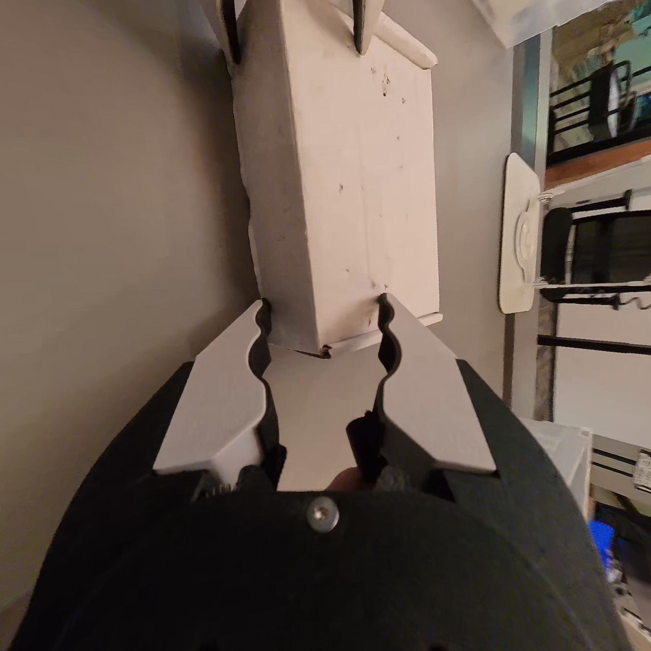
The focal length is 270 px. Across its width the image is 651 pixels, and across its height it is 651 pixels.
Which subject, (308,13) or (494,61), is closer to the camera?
(308,13)

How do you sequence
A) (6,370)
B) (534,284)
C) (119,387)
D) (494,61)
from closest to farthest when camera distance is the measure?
1. (6,370)
2. (119,387)
3. (494,61)
4. (534,284)

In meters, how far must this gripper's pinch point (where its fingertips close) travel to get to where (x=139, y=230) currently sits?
0.09

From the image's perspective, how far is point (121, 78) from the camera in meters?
0.11

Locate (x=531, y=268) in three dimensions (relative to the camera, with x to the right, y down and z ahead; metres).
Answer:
(0.346, -0.097, 0.459)

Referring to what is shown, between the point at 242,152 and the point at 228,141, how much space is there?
0.034 ft

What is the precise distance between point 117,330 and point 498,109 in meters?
0.48

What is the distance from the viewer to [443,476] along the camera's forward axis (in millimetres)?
61

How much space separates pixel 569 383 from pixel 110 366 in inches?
200.30

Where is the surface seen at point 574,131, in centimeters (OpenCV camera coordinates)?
(265.5, -207.3, 291.6)

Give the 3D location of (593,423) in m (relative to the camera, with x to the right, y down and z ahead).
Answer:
(3.557, 1.300, 3.629)

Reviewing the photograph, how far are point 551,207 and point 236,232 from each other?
169.00 inches

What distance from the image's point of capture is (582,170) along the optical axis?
1.97 m

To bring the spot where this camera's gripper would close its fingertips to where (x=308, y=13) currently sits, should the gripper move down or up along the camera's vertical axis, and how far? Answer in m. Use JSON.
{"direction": "up", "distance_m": 0.109}

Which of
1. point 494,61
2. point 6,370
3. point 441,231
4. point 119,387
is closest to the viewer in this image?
point 6,370

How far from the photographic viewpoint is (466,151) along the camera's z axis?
0.30 metres

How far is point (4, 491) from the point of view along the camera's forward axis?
0.10 metres

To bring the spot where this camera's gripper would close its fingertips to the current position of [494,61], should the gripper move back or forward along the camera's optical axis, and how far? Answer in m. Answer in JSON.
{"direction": "forward", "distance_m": 0.179}

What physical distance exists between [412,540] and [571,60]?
4.84 m

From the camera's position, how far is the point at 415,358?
92 millimetres

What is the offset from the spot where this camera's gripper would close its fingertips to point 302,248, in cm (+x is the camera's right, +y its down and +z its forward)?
(-1.0, -1.9, -3.3)

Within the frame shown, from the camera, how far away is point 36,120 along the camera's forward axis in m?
0.10

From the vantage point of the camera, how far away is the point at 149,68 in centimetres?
11.7

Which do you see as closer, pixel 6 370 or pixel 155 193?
pixel 6 370

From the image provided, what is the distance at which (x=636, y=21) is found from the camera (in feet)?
9.19

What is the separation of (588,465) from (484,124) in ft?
1.53

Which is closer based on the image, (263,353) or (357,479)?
(263,353)
